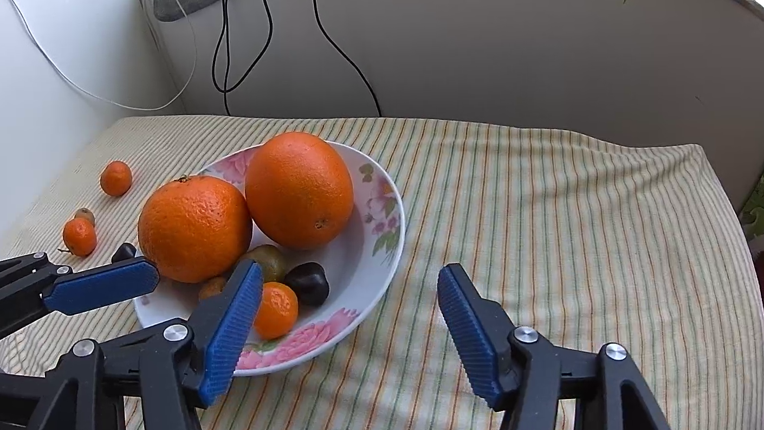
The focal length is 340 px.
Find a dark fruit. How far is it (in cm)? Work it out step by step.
Position in the image: (307, 278)
Endpoints: (295, 266), (324, 301)
Apparent span = sqrt((324 - 295)^2 + (301 - 266)^2) = 45 px
Physical span ≈ 2.4 cm
Depth = focal length * physical span / apparent span = 340 * 2.4 / 45 = 18.1 cm
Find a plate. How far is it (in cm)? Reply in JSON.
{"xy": [361, 259], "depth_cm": 17.7}
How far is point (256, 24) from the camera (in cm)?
42.3
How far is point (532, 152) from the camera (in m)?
0.24
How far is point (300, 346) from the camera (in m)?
0.14
